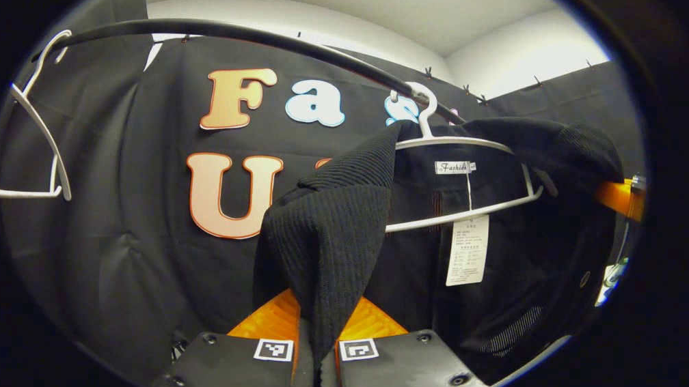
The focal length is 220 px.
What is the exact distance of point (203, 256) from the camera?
612 mm

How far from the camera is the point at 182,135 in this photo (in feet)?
1.988

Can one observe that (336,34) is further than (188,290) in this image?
Yes

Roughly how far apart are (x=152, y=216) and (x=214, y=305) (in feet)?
1.447

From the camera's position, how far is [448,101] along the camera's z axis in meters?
1.011

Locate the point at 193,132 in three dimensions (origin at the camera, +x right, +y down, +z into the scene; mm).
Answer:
(-540, -243, 619)

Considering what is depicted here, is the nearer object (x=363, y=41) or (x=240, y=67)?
(x=240, y=67)

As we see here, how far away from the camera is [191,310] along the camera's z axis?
578mm

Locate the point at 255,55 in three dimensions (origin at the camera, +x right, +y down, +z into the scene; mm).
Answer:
(-365, -674, 703)

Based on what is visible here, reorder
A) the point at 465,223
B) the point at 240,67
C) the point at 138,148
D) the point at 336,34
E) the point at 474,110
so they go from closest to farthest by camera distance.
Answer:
the point at 465,223, the point at 138,148, the point at 240,67, the point at 474,110, the point at 336,34

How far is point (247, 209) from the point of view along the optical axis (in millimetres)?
686

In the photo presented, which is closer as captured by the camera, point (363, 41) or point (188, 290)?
point (188, 290)

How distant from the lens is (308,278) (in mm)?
112

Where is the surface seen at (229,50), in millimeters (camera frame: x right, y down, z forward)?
(-486, -716, 660)

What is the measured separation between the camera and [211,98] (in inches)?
25.21

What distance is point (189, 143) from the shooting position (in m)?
0.615

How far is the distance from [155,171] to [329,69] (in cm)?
86.3

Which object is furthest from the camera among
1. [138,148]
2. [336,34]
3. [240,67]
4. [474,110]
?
[336,34]

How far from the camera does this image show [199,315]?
0.587 meters

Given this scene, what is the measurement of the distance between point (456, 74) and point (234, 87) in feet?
8.379

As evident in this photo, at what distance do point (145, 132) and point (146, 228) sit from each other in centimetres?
41.2

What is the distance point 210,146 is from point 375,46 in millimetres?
1672

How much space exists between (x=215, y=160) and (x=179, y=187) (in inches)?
6.95
